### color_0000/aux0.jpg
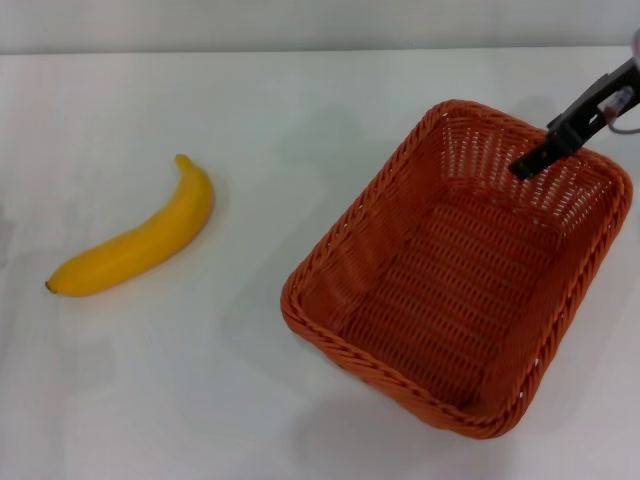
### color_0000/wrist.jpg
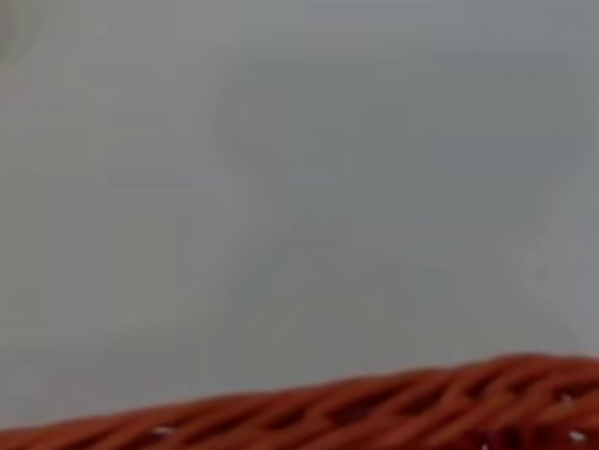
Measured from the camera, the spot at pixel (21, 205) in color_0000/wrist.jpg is 380 mm away.
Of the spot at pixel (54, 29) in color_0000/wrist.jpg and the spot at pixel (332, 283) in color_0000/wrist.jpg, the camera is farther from the spot at pixel (54, 29) in color_0000/wrist.jpg.
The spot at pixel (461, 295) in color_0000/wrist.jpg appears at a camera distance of 350 mm.
